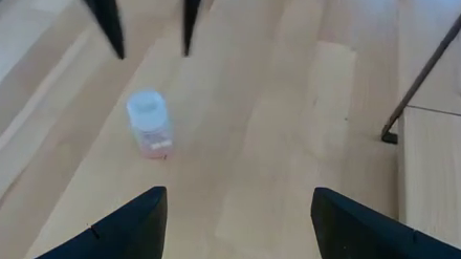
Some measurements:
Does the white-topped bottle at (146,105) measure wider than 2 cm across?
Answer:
Yes
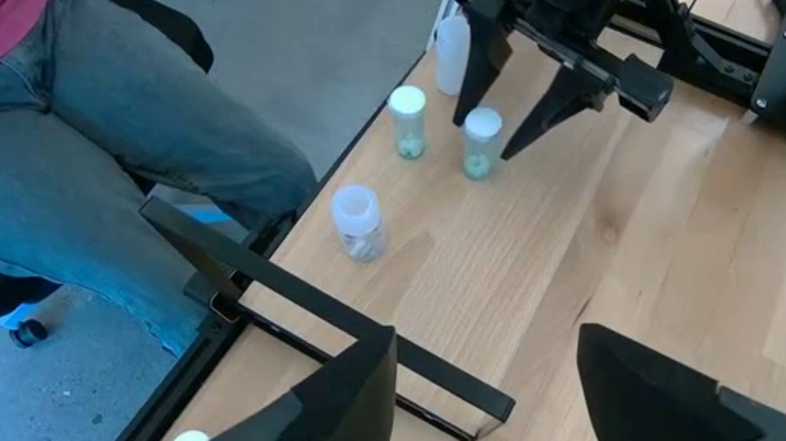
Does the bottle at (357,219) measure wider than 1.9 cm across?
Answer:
Yes
